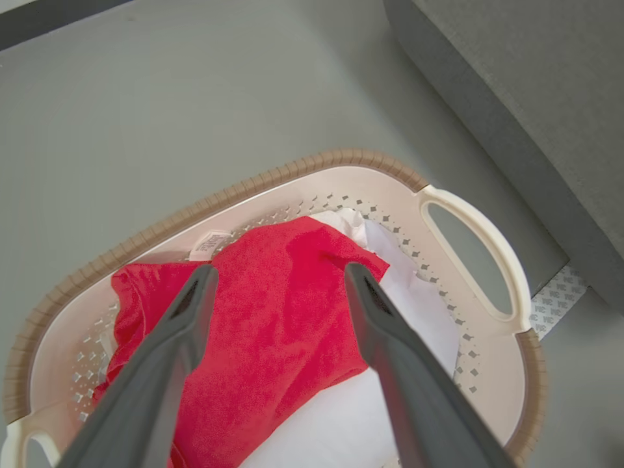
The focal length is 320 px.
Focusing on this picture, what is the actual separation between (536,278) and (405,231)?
254mm

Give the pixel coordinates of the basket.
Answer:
(261, 186)

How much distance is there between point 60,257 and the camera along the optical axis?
12.17 inches

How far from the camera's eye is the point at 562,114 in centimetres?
29.8

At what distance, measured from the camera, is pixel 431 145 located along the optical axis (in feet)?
1.46

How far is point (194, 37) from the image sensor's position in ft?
1.40

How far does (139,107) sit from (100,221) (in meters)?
0.15

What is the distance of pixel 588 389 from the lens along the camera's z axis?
379 millimetres

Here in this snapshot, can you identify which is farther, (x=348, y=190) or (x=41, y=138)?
(x=41, y=138)

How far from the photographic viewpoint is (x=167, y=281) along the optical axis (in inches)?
8.18

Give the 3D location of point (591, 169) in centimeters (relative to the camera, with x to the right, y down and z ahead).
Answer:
(24.5, -5.6, 30.1)

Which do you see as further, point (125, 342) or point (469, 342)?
point (469, 342)

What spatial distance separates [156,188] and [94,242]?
0.09m

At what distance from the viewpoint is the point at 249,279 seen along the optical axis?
220mm

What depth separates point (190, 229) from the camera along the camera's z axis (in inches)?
8.50

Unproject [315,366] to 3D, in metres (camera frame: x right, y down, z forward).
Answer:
(0.003, 0.091, 0.217)

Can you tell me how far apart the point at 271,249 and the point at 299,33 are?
0.39 metres

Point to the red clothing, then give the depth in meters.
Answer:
[275,325], 0.214 meters

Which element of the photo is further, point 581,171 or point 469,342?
point 581,171
